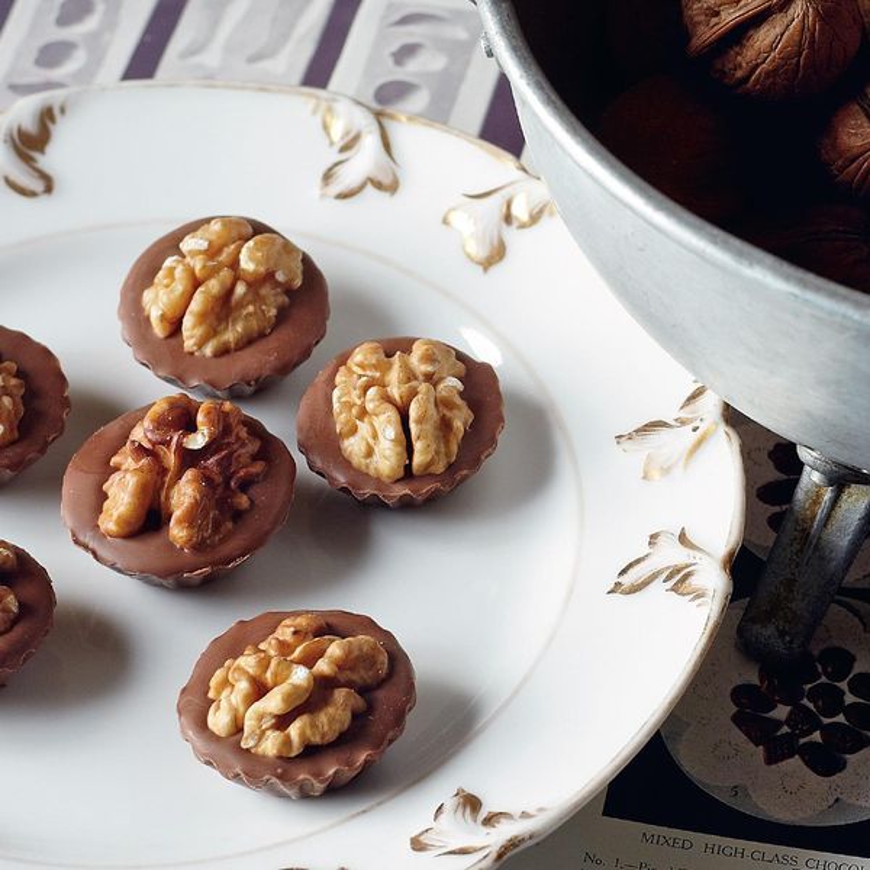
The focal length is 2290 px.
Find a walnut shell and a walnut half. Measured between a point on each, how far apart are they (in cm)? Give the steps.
Walnut shell: at (677, 145), depth ≈ 37.8 cm
Walnut half: at (295, 688), depth ≈ 39.7 cm
Gap across the image ≈ 11.2 cm
Depth gap = 39.7 - 37.8 = 1.9 cm
Distance = √(gap across the image² + depth gap²) = √(11.2² + 1.9²) = 11.4 cm
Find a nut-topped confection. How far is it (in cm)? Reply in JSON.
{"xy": [297, 701], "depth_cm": 39.8}
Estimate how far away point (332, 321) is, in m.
0.49
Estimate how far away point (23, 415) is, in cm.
45.2
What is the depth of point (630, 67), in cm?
40.0
